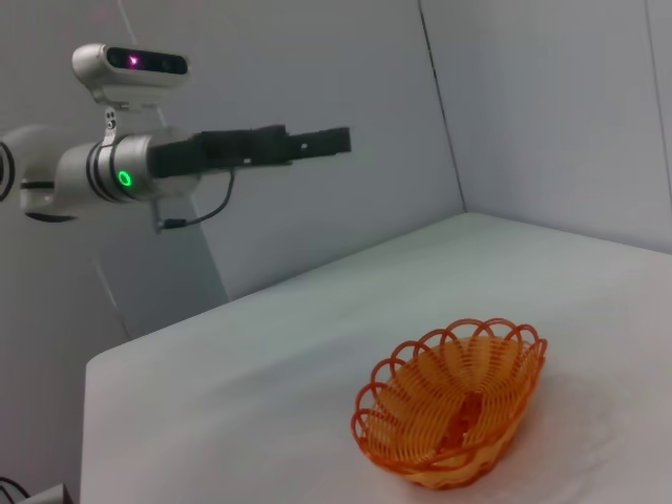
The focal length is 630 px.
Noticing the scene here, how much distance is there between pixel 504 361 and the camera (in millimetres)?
481

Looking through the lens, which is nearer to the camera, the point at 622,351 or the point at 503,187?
the point at 622,351

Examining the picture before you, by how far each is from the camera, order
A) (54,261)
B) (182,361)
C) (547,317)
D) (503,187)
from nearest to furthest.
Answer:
(547,317), (182,361), (503,187), (54,261)

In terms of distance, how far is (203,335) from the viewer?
0.786m

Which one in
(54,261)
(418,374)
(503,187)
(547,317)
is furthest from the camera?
(54,261)

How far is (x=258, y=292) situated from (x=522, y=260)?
366 mm

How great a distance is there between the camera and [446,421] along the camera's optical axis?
17.93 inches

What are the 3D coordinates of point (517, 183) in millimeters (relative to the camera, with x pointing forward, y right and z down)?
(846, 232, -93)

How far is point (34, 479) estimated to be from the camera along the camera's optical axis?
1.308 meters

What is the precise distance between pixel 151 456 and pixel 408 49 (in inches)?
26.46

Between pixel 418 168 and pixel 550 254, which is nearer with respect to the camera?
pixel 550 254

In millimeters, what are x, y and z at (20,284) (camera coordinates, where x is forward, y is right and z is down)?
(1198, -600, 57)

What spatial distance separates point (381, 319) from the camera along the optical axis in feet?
2.227

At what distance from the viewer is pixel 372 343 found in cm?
62.9

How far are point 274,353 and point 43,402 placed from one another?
812 millimetres

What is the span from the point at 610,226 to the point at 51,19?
0.923m

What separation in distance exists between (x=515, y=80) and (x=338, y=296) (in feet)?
1.115

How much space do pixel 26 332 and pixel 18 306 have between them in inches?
2.16

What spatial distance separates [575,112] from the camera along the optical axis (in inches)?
27.50

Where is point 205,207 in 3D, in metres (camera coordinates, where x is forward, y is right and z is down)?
(0.884, -0.190, -0.064)

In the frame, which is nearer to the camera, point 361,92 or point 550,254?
point 550,254

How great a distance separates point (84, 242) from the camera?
1.205 meters

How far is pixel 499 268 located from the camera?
0.723 m
